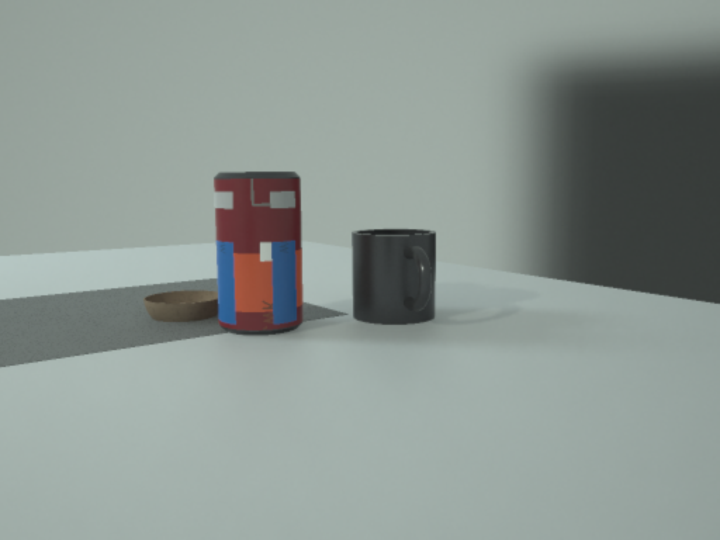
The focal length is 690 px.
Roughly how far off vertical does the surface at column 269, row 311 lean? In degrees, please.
0
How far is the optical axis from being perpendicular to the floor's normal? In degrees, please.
8
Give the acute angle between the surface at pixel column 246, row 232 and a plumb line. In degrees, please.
0
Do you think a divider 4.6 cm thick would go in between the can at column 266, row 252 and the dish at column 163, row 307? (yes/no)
No.
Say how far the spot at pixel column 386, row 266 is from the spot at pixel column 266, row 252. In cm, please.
9.9
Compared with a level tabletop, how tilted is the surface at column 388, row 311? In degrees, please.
89
